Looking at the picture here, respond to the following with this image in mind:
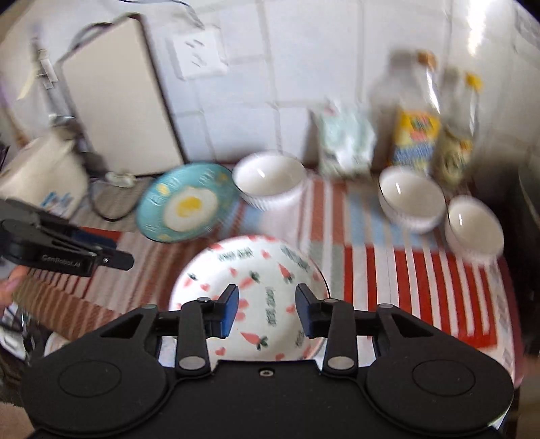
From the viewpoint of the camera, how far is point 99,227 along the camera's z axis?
1.557 ft

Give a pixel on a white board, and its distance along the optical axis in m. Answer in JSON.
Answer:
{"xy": [115, 98], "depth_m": 0.396}

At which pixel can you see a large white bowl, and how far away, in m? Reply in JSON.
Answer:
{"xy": [270, 181], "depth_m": 0.442}

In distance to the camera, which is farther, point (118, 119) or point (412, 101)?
point (118, 119)

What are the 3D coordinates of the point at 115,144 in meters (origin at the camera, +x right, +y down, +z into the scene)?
(-0.350, -0.209, 0.486)

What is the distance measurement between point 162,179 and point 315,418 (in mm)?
520

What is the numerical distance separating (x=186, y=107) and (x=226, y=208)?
0.23 metres

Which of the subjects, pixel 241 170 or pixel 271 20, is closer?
pixel 271 20

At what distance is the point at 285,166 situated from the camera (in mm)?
431

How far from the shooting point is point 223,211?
427 mm

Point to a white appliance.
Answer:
[41, 172]

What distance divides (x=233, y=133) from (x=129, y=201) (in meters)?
0.28

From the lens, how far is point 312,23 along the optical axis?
0.918 feet

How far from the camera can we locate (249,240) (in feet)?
1.15

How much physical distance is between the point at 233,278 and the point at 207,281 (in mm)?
37

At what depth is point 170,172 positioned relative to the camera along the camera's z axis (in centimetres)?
49.1

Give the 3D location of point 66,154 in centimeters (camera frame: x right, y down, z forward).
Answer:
(-49.5, -19.8, 45.9)

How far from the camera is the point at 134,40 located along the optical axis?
0.985ft

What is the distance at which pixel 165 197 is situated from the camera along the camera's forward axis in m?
0.48

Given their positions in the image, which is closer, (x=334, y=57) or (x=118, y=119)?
(x=334, y=57)
